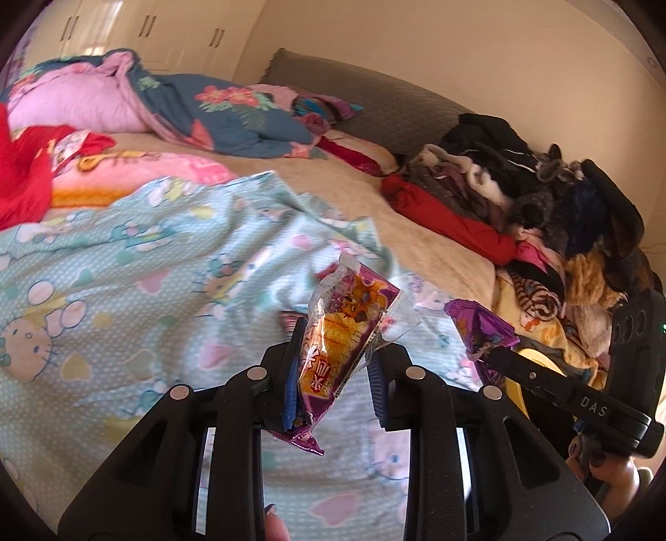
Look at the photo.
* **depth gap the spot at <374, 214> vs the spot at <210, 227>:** 369mm
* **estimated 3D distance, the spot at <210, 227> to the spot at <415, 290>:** 311mm
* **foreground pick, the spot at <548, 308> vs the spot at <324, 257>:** the spot at <324, 257>
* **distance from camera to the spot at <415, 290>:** 383mm
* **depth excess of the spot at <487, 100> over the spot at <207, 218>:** 883mm
